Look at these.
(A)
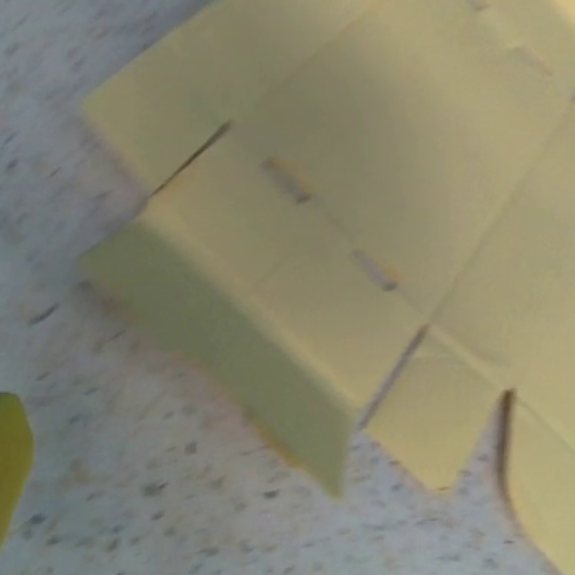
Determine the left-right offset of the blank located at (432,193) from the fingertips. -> Right 46 mm
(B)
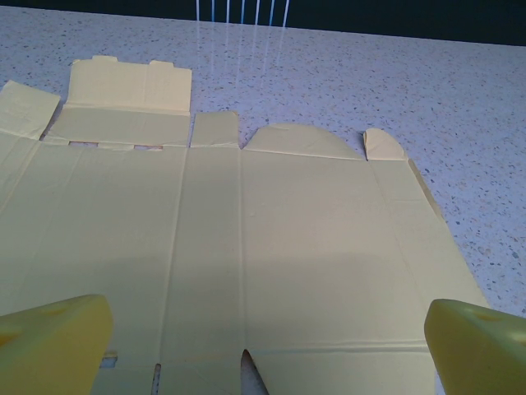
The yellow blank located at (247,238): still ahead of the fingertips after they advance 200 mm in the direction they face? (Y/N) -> N
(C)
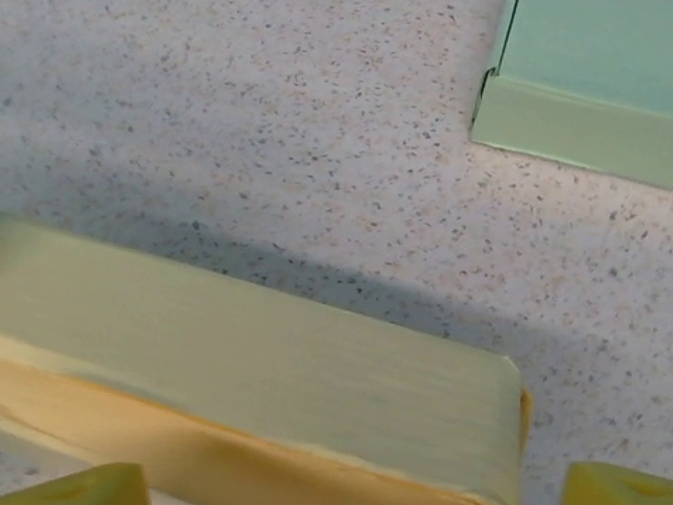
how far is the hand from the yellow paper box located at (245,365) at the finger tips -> 33 mm
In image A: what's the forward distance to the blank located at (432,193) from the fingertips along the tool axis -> 150 mm
